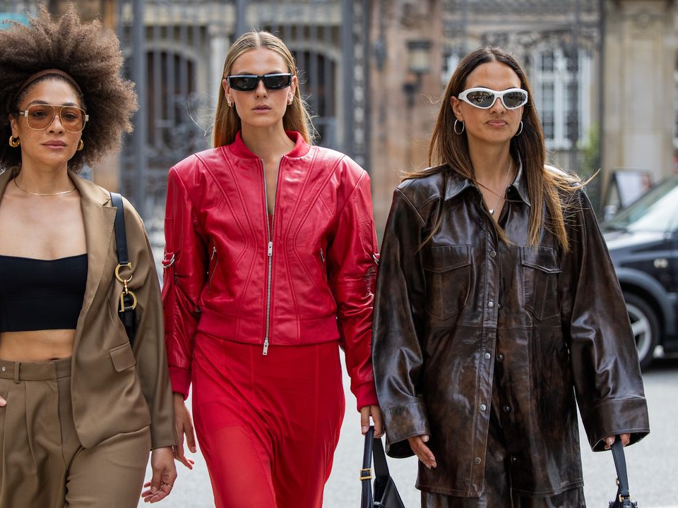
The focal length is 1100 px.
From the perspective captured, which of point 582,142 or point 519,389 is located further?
point 582,142

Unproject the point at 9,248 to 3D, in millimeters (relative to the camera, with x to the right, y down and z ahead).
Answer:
(-1042, -19, 3427)

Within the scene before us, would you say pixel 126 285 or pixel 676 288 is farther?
pixel 676 288

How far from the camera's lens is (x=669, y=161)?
19.4m

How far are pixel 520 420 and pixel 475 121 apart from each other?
981mm

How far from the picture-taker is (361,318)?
3.80 m

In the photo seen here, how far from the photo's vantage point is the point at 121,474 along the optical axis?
330cm

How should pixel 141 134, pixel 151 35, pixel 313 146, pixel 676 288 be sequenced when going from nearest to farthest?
pixel 313 146
pixel 676 288
pixel 141 134
pixel 151 35

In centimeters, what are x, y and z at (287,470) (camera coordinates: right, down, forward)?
(-18, 75, 378)

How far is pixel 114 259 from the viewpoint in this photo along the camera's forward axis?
11.5ft

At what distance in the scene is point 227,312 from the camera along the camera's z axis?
3726mm

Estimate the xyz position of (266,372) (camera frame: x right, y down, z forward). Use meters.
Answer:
(-0.24, 0.40, 3.68)

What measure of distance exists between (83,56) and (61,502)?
58.4 inches

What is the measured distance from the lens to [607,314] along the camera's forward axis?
139 inches

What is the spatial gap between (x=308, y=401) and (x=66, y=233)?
0.99 meters

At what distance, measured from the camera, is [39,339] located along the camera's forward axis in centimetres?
337

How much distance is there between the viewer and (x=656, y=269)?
31.6 ft

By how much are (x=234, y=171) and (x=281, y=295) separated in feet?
1.63

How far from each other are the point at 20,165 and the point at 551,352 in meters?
1.91

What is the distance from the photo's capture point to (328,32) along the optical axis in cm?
1561

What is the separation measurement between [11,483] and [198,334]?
0.83 meters

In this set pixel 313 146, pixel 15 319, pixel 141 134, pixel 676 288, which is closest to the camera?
pixel 15 319

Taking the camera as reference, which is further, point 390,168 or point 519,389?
point 390,168
